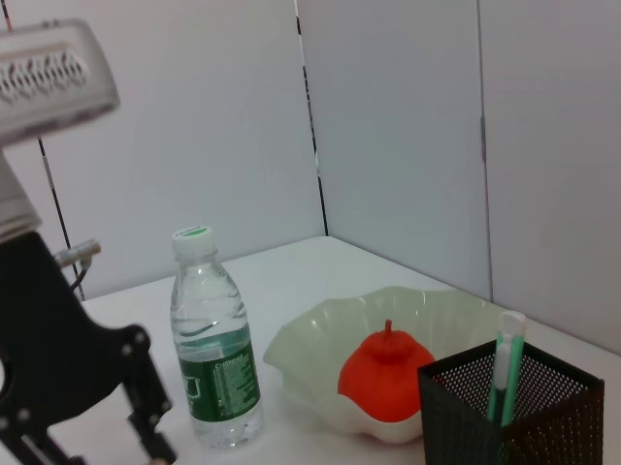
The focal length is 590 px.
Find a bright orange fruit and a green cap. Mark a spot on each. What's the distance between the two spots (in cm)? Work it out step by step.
Bright orange fruit: pixel (385, 377), depth ≈ 45.1 cm
Green cap: pixel (195, 245), depth ≈ 43.9 cm
Gap across the image ≈ 17.6 cm
Depth gap = 45.1 - 43.9 = 1.2 cm
Distance = √(gap across the image² + depth gap²) = √(17.6² + 1.2²) = 17.6 cm
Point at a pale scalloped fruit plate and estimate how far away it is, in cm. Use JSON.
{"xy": [320, 340], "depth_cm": 57.1}
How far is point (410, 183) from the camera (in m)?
0.750
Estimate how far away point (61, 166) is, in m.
0.815
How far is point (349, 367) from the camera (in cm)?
47.2
